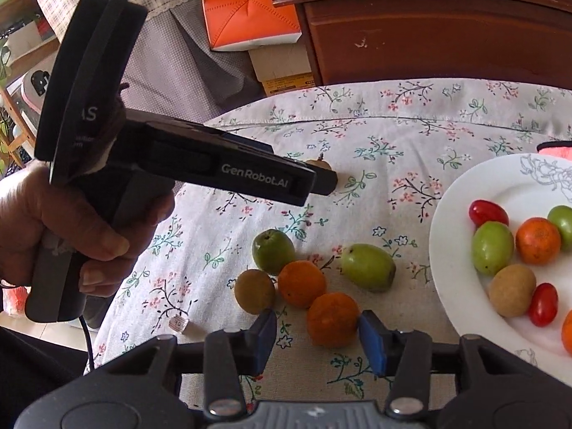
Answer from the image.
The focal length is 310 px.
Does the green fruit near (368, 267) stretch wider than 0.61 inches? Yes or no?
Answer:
Yes
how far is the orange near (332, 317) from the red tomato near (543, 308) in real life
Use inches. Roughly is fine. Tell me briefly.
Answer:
Approximately 5 inches.
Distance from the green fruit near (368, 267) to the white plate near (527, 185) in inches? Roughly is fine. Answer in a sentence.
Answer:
The distance is about 6 inches.
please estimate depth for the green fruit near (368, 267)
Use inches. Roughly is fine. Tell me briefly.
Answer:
Somewhere near 7 inches.
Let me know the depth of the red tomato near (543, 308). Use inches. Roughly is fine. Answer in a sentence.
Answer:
The depth is 5 inches.
